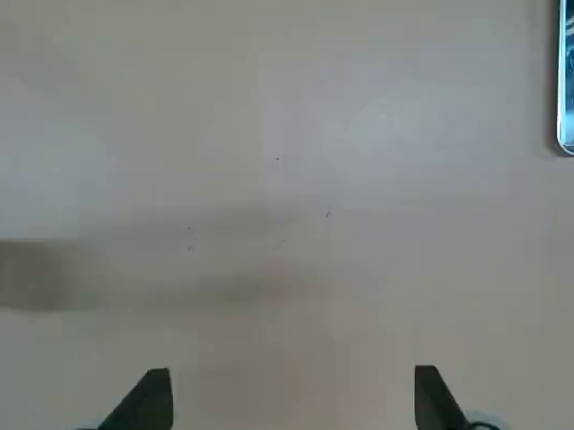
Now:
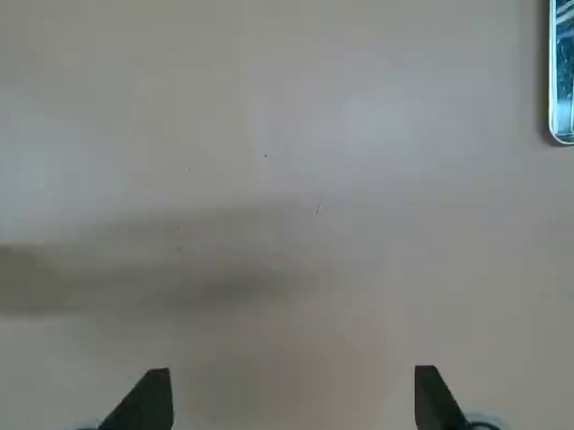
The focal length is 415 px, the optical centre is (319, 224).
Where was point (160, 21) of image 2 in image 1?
[176, 25]
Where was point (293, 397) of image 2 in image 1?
[297, 399]
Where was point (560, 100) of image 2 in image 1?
[568, 111]
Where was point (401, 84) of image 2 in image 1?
[412, 92]
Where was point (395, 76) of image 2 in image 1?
[405, 84]
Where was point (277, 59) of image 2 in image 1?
[290, 64]
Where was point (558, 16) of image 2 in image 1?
[568, 27]
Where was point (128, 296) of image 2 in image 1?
[136, 294]
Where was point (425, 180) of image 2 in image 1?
[432, 187]
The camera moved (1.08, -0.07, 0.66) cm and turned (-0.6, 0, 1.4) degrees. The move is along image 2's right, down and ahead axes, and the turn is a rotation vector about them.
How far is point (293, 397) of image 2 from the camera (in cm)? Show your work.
Same point in image 1: (297, 399)
Lens distortion: small
Corrected for the turn = (297, 399) rotated by (0.6, 0, -1.4) degrees = (301, 394)
Parallax in x = 301 - 293 = 8 px, too small to triangulate
Estimated depth: about 60.2 cm
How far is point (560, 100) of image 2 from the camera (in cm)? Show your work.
Same point in image 1: (568, 111)
Lens distortion: small
Corrected for the turn = (568, 111) rotated by (0.6, 0, -1.4) degrees = (566, 100)
Parallax in x = 566 - 560 = 6 px, too small to triangulate
Estimated depth: about 54.3 cm
